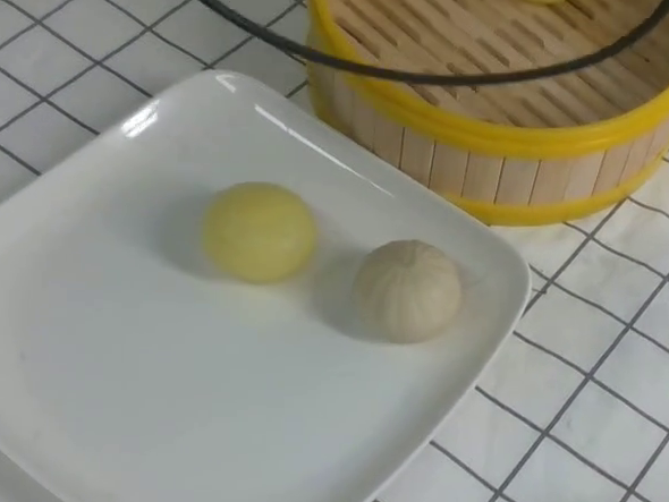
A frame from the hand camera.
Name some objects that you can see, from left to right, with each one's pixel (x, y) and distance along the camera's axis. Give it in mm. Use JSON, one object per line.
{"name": "yellow round fruit", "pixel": [260, 232], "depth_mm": 484}
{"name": "beige round vegetable", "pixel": [408, 291], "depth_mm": 473}

